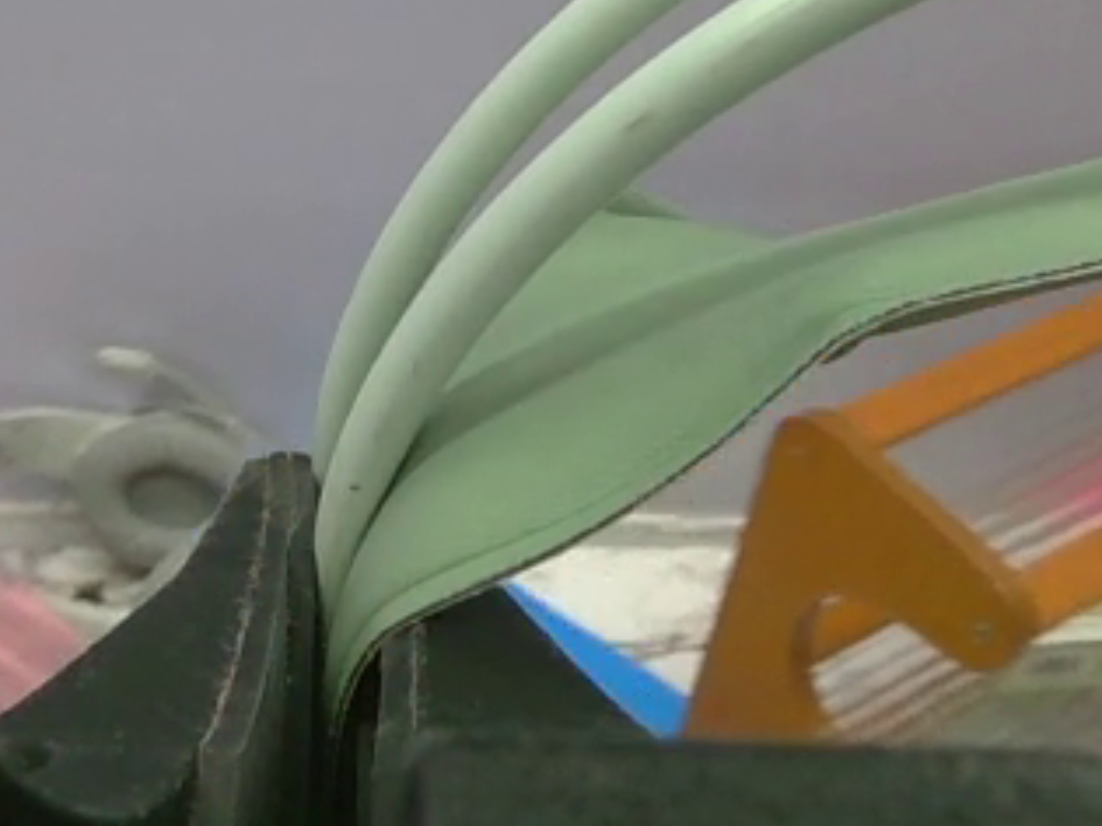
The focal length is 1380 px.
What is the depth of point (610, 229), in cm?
12.3
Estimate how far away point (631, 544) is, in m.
0.837
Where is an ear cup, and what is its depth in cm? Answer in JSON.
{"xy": [148, 481], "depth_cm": 77.2}
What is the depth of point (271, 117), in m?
0.660
